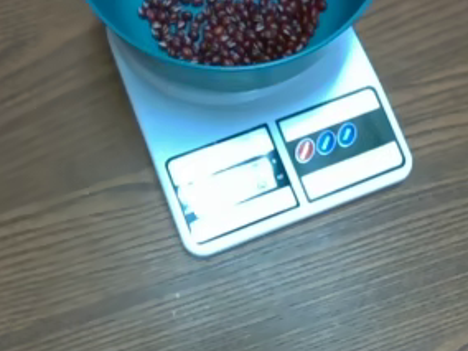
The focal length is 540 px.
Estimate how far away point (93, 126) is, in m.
0.354
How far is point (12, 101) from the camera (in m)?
0.357
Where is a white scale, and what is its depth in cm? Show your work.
Position in the image: (271, 154)
Endpoints: (149, 147), (372, 66)
Apparent span = √((372 - 149)² + (147 - 66)²) = 237 px
Real span ≈ 15.1 cm
Distance from the camera = focal length × real span / apparent span = 540 × 15.1 / 237 = 34.4 cm
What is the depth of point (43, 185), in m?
0.342
